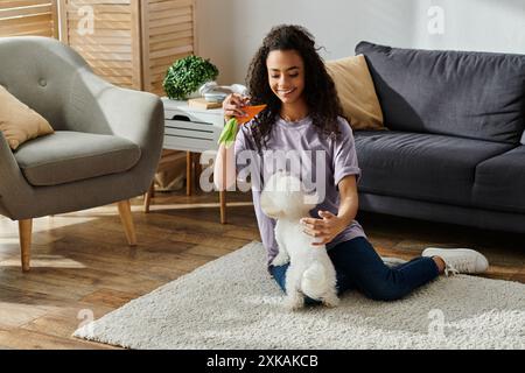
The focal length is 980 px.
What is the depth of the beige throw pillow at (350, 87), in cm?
410.2
